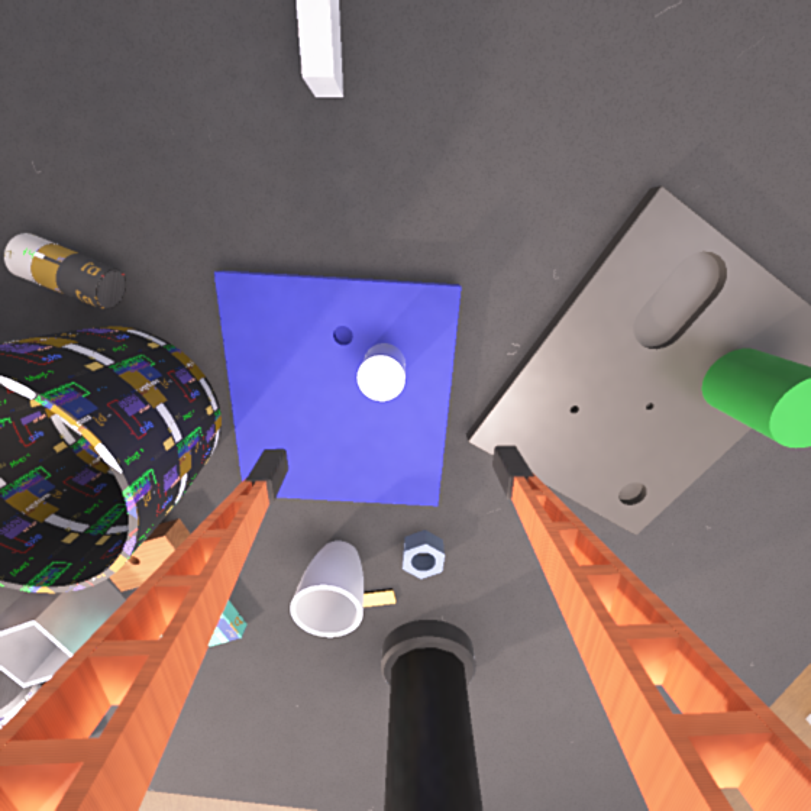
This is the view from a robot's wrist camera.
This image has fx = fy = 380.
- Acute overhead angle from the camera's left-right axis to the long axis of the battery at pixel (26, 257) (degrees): 23 deg
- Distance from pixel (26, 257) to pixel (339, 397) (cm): 19cm
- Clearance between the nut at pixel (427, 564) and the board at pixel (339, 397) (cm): 3cm
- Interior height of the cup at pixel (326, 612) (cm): 5cm
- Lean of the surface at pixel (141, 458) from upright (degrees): 0 deg
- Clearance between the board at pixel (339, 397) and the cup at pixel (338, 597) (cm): 5cm
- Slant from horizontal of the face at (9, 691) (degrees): 90 deg
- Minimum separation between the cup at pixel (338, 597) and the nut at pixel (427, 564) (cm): 3cm
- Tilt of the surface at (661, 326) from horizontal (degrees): 0 deg
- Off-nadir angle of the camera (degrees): 23 deg
